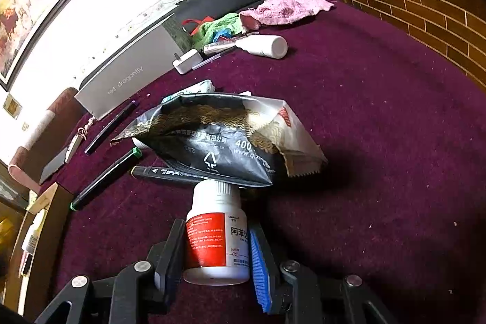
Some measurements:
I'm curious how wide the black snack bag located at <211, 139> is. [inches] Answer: ~1.7in
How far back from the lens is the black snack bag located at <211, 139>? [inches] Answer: ~4.1in
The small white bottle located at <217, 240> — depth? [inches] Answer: ~3.7in
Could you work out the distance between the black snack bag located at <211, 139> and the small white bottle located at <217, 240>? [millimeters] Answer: ~48mm
